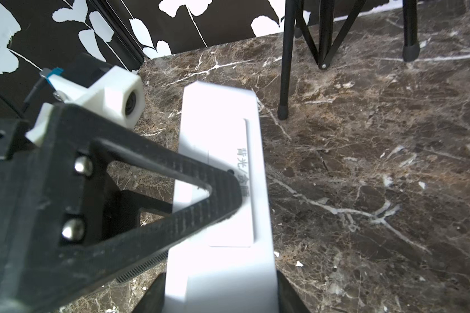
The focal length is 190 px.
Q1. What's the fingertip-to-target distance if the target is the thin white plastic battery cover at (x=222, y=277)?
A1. 1.8 centimeters

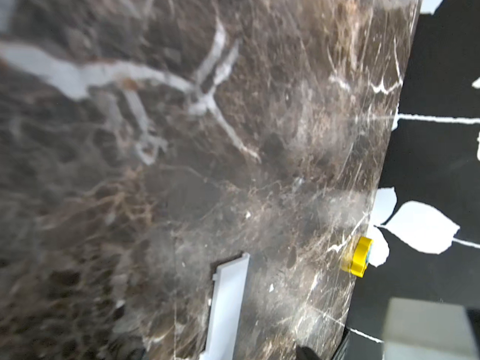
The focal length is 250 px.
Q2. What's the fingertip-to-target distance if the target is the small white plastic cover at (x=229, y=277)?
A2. 4.0 centimeters

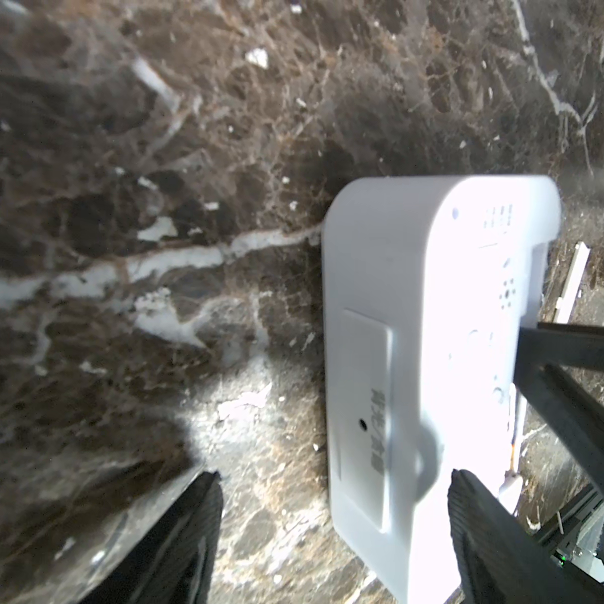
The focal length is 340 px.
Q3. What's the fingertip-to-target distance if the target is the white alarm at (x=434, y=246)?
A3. 6.8 centimeters

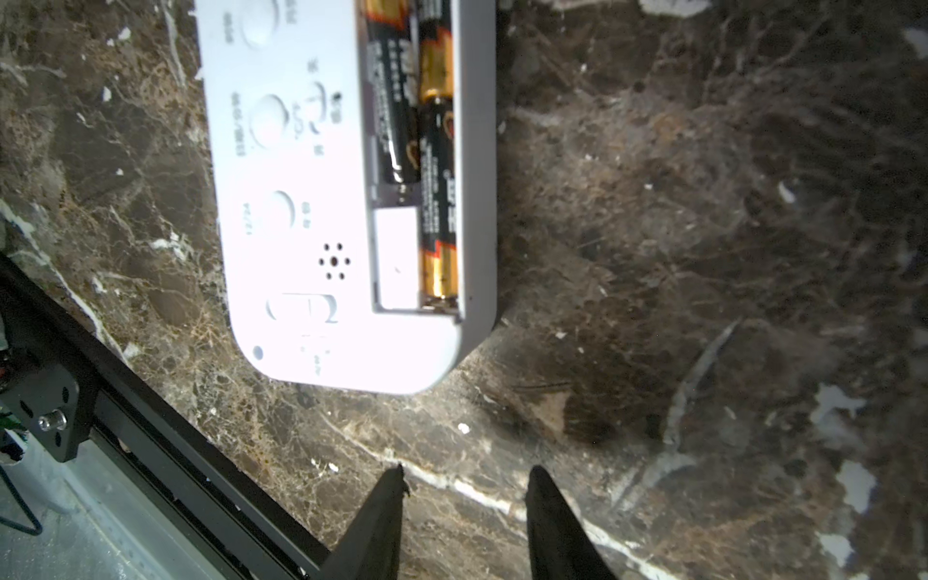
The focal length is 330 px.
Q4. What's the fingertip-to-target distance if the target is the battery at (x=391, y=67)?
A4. 10.3 centimeters

